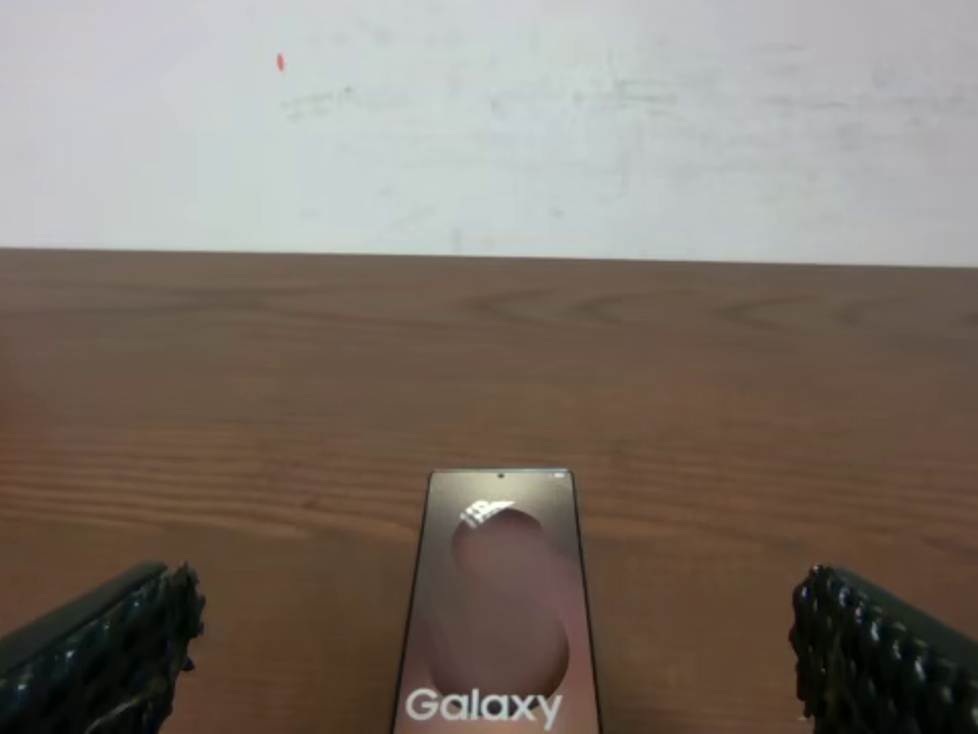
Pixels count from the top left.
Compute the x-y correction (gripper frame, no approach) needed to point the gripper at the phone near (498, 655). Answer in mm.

right by 1 mm, down by 143 mm

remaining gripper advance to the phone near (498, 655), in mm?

~112 mm

